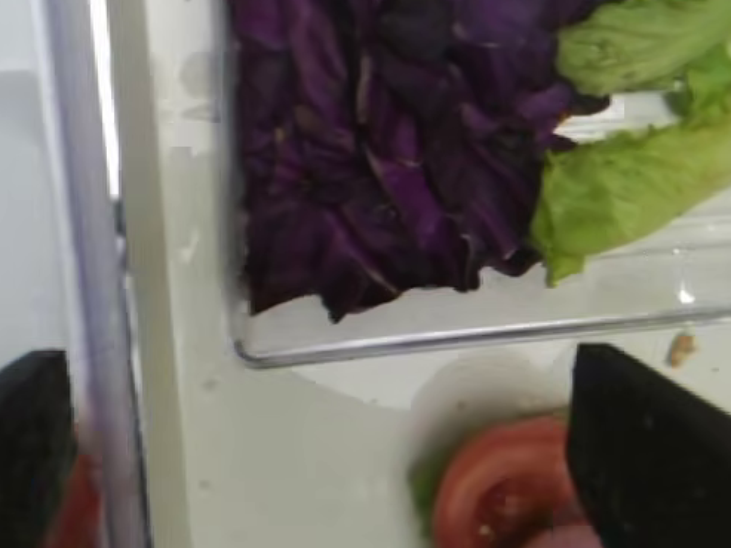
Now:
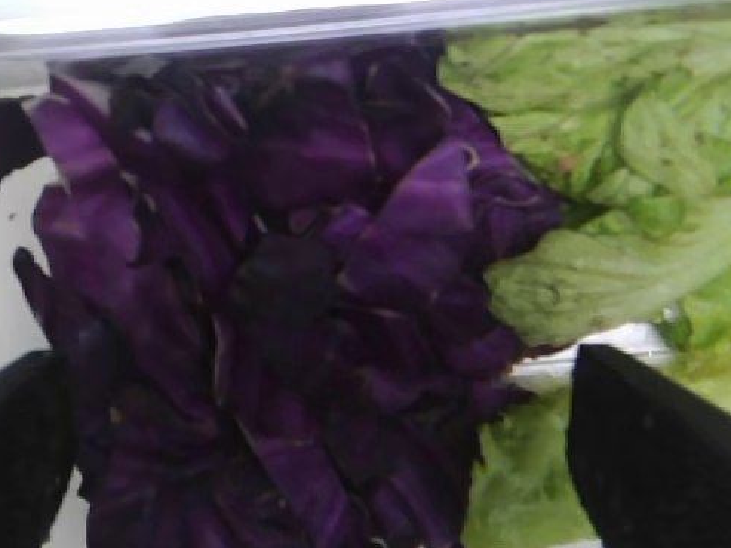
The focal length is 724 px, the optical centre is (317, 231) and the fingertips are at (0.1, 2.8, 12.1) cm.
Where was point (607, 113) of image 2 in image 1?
out of view
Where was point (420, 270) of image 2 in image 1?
[512, 23]
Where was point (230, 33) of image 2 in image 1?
out of view
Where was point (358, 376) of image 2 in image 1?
[459, 109]
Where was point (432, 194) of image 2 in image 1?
out of view
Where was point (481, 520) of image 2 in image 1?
[548, 209]
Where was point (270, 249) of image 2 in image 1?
[407, 2]
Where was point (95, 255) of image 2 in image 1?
[279, 3]
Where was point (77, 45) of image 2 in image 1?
out of view
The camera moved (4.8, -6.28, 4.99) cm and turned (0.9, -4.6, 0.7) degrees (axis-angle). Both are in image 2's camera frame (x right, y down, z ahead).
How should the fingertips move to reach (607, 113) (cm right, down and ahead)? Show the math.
In image 1: out of view, so can't triangulate
Estimated depth ≈ 14.7 cm
Right of the camera = (x − centre x) × depth / focal length = (607 − 317) × 14.7 / 724 = 5.9 cm
Down from the camera = (y − centre y) × depth / focal length = (113 − 231) × 14.7 / 724 = -2.4 cm
From the fingertips = (right, down, depth) − fingertips = (5.9, -2.4, 14.7) − (0.1, 2.8, 12.1) = (5.8, -5.2, 2.6) cm
Between the fingers? no
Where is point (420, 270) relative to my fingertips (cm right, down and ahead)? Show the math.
In image 1: (512, 23)
Lens distortion: small
With the camera's turn undone = (512, 23) rotated by (-0.9, 4.6, -0.7) degrees = (572, 27)
Disparity in y = 27 − 270 = -243 px
Pixels from centre = 27 − 231 = -204 px
Depth = (focal length × move down − pixels from centre × move ahead) / disparity = (724 × (-6.28) − (-204) × 4.99) / (-243) = (-4546.72 − (-1017.96)) / (-243) = -3528.76 / (-243) = 14.5 cm
Right of the camera = (x − centre x) × depth / focal length = (420 − 317) × 14.5 / 724 = 2.1 cm
Down from the camera = (y − centre y) × depth / focal length = (270 − 231) × 14.5 / 724 = 0.8 cm
From the fingertips = (right, down, depth) − fingertips = (2.1, 0.8, 14.5) − (0.1, 2.8, 12.1) = (2.0, -2.0, 2.4) cm
Between the fingers? no
